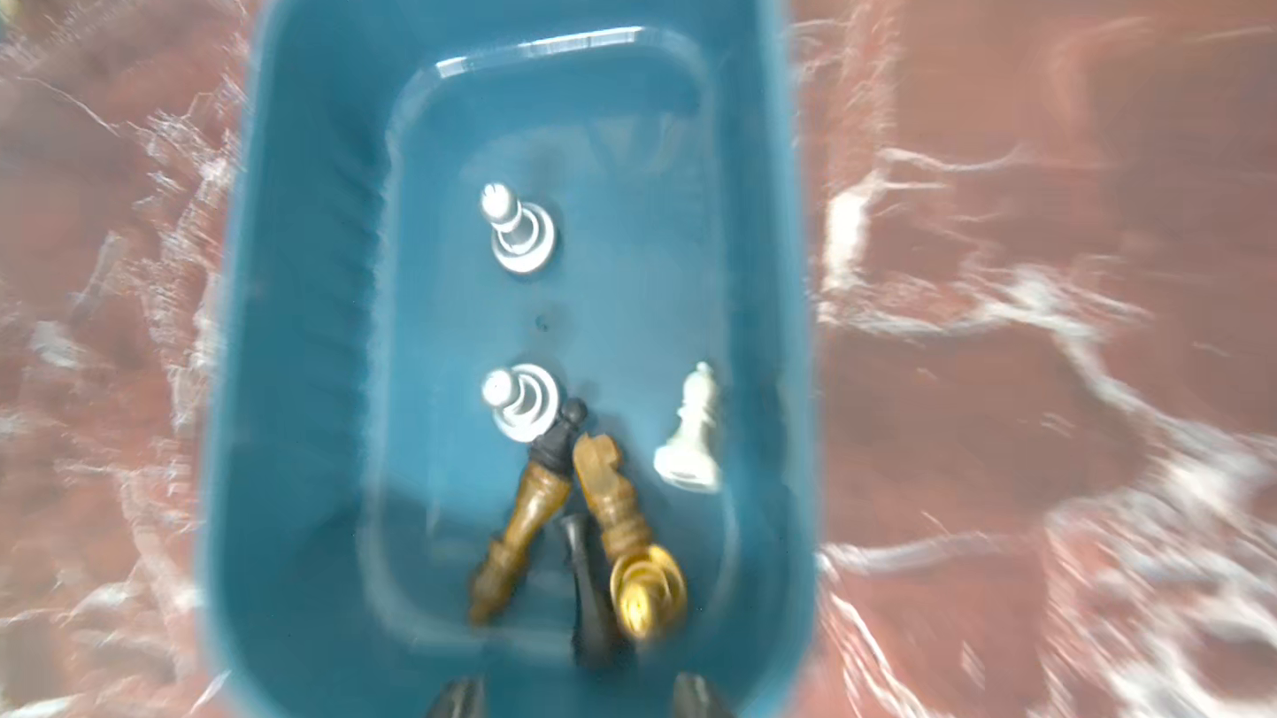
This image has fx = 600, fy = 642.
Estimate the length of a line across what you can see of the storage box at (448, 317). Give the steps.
Actual span ≈ 16.7 cm
Edges: (219, 317), (811, 317)
Apparent span = 811 - 219 = 592 px
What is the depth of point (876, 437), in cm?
19.5
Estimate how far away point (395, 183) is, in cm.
24.6
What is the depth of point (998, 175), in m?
0.200
